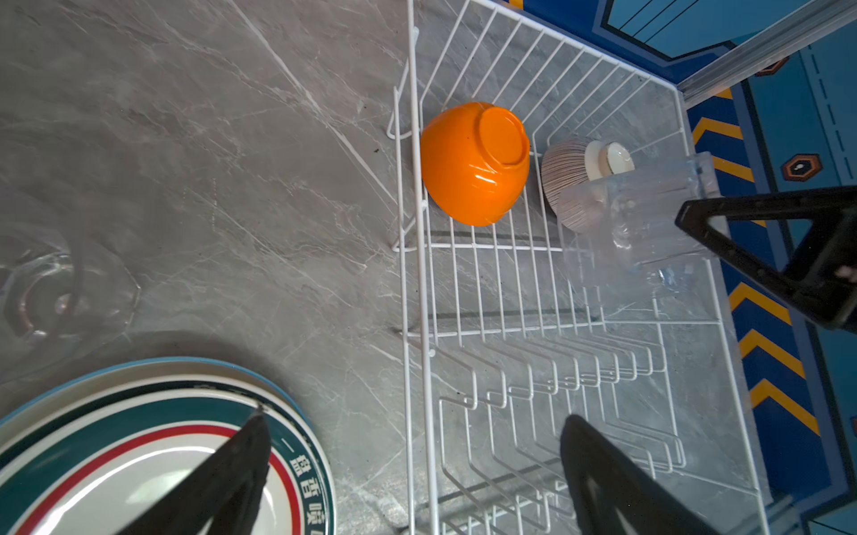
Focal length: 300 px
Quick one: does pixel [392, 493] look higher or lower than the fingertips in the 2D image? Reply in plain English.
Pixel [392, 493] is lower in the 2D image.
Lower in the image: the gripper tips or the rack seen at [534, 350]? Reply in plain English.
In the image, the gripper tips appear lower than the rack seen at [534, 350].
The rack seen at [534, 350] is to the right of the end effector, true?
Yep.
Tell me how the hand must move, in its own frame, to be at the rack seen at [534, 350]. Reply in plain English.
In the end effector's own frame, reaching the rack seen at [534, 350] takes a move of 0.134 m right, 0.147 m down and 0.198 m forward.
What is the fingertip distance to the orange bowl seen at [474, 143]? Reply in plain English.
Measured at the fingertips, my distance to the orange bowl seen at [474, 143] is 0.223 m.
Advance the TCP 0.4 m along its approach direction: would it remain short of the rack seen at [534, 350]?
Nope.
